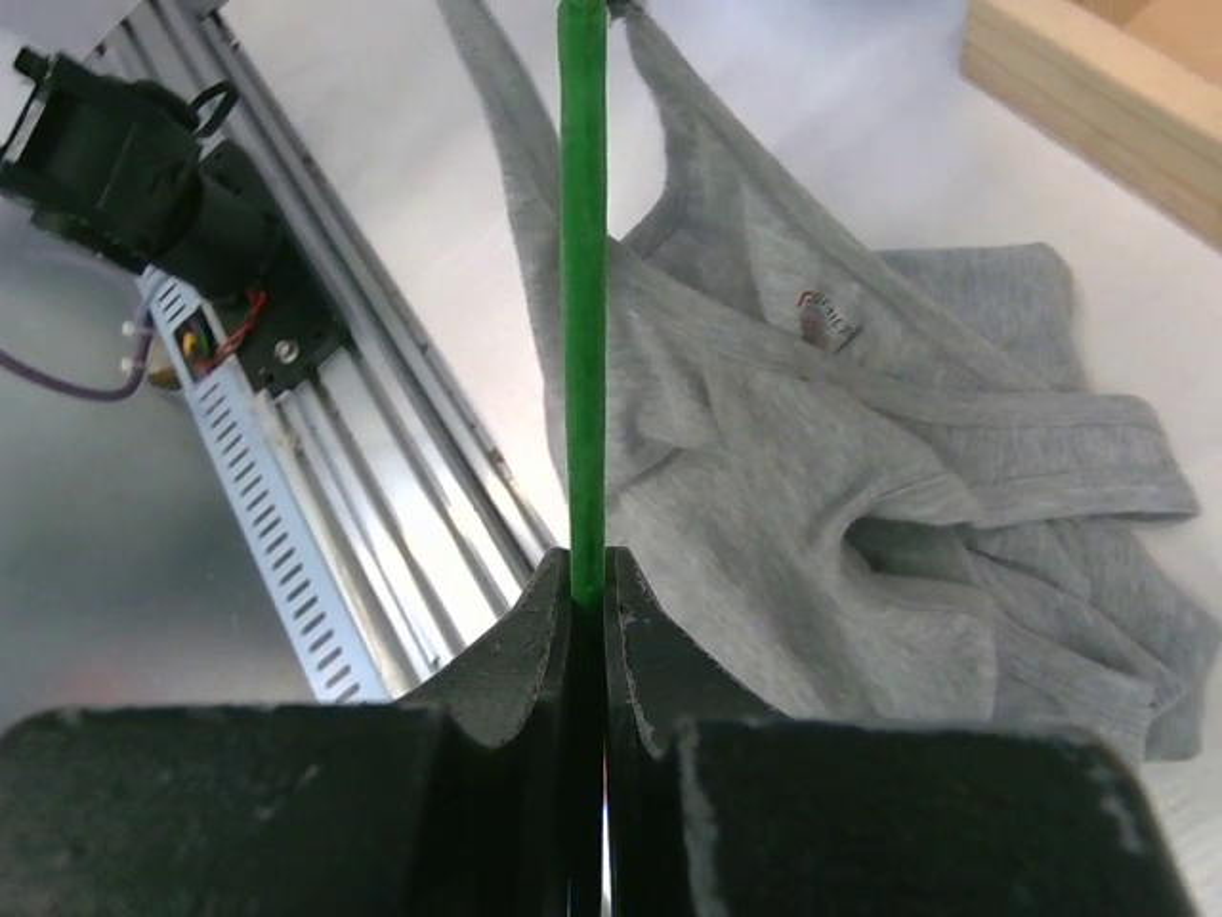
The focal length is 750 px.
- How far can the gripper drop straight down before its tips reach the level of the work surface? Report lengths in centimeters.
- 18.9 cm
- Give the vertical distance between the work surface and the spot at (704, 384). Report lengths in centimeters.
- 7.2 cm
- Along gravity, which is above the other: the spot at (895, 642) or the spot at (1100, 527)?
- the spot at (895, 642)
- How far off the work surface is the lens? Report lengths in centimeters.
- 32.7 cm
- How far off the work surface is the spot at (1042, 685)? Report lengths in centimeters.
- 5.1 cm
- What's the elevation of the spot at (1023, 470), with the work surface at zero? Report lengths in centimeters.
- 3.9 cm
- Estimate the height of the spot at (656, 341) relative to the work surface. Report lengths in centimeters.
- 8.3 cm
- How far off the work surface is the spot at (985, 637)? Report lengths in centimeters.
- 6.7 cm
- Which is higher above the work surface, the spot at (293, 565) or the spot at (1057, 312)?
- the spot at (1057, 312)
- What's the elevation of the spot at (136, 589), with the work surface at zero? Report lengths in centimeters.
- 0.0 cm
